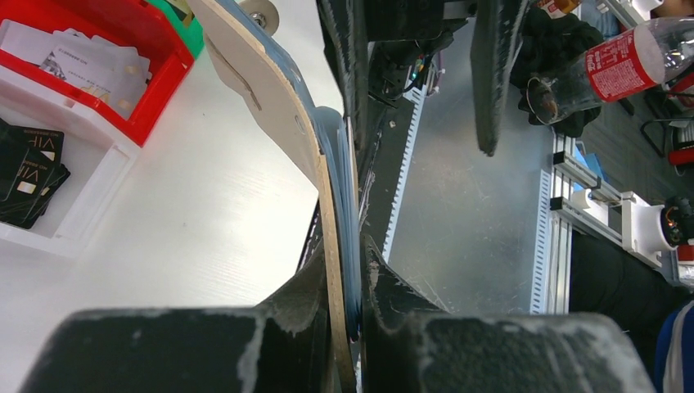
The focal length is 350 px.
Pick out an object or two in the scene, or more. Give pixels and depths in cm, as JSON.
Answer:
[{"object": "red bin", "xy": [150, 98], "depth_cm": 35.8}, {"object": "table", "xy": [205, 246], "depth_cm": 40.0}, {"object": "white bin", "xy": [98, 197], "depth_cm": 33.1}]

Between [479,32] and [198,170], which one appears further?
[198,170]

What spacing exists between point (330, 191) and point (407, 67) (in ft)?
1.80

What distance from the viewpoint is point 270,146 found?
0.46m

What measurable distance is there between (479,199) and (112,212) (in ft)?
1.82

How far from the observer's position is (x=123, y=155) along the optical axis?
13.47 inches

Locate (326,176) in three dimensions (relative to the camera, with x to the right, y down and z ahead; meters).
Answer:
(-0.007, -0.006, 0.097)

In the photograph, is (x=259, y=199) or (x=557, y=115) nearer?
(x=259, y=199)

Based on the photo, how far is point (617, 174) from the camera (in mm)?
2820

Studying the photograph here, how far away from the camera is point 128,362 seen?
0.104 feet

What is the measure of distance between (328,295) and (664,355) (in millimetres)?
1018

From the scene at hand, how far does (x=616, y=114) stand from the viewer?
3.05 metres

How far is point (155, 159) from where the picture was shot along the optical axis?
1.280ft

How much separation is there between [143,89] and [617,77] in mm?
718

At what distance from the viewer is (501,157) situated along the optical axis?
70.1 cm

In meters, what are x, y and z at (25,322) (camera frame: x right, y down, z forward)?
(-0.292, 0.111, 0.314)

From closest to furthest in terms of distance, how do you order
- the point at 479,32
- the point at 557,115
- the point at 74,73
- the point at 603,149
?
the point at 479,32 → the point at 74,73 → the point at 557,115 → the point at 603,149

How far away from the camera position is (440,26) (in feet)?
0.59
